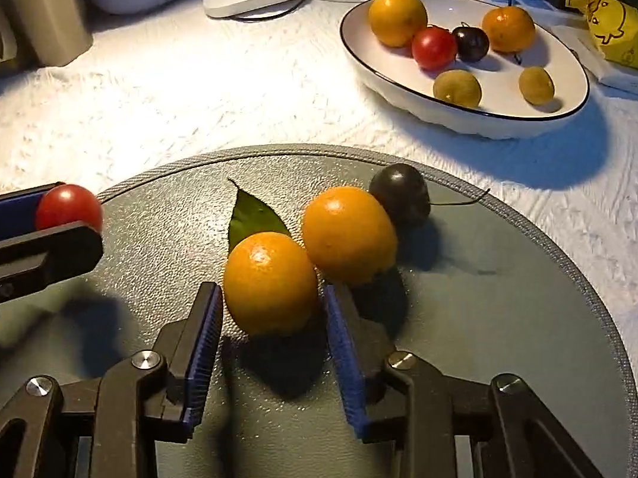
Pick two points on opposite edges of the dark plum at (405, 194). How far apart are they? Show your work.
Physical span ≈ 2.6 cm
Edge pixels: (383, 167), (424, 219)
Span in the image = sqrt((424 - 383)^2 + (219 - 167)^2) = 66 px
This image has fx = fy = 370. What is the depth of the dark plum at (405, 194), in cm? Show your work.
Distance from the camera = focal length * physical span / span in the image = 370 * 2.6 / 66 = 14.6 cm
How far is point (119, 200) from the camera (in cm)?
18.1
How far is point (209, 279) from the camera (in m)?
0.146
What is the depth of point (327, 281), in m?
0.127
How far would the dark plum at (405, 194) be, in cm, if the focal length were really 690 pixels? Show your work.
Distance from the camera = focal length * physical span / span in the image = 690 * 2.6 / 66 = 27.2 cm
